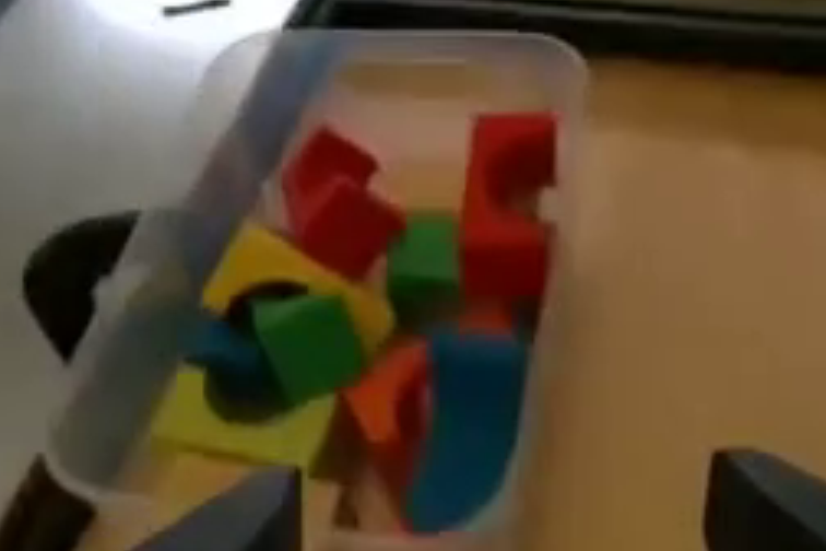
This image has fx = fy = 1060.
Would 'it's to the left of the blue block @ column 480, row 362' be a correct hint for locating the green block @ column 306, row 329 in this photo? yes
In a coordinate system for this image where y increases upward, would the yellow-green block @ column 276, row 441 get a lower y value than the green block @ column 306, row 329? yes
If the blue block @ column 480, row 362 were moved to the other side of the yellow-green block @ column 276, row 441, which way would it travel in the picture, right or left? left
